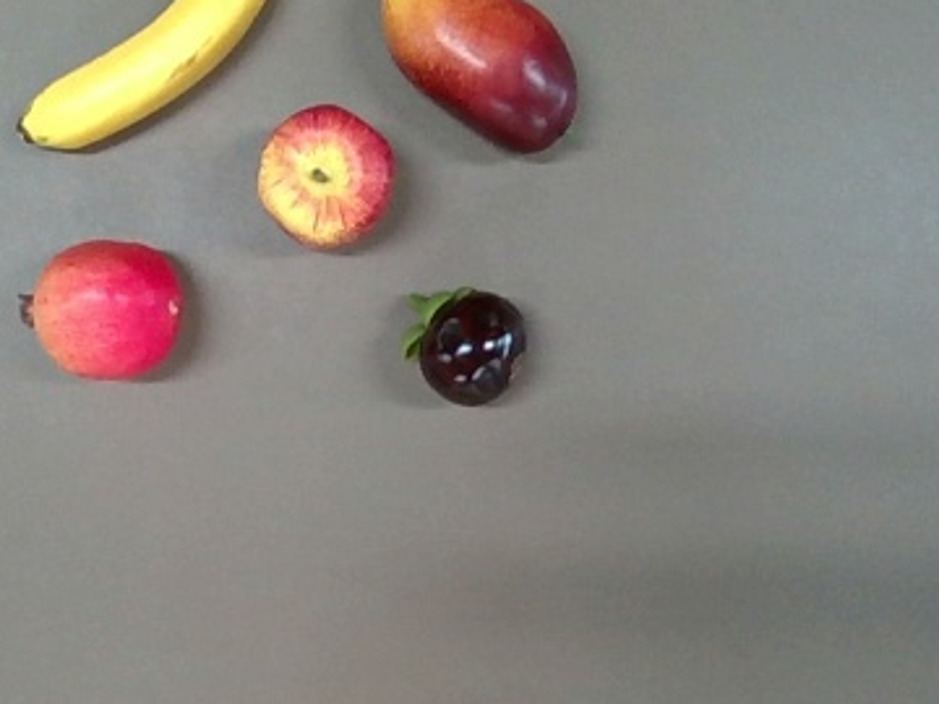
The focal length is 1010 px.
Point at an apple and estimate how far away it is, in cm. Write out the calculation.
Position in the image: (329, 173)
Endpoints: (277, 129), (375, 226)
Apparent size = sqrt((375 - 277)**2 + (226 - 129)**2) = 138 px
True size ~ 6.9 cm
Depth = focal length * true size / apparent size = 1010 * 6.9 / 138 = 50.5 cm
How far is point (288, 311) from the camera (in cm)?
57.9
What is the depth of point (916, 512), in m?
0.573
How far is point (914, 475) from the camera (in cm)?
57.1
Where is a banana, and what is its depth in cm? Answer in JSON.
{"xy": [165, 29], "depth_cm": 53.2}
